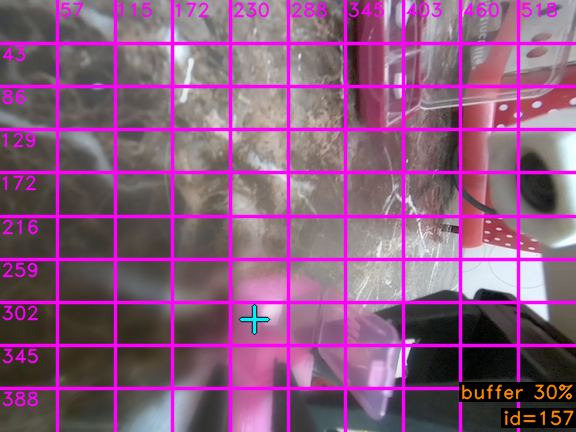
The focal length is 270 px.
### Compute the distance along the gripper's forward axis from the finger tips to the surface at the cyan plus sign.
Approx. 0.7 cm.

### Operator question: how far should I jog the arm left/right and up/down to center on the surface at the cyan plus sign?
Approximately 0.2 cm to the right and 2.0 cm up.

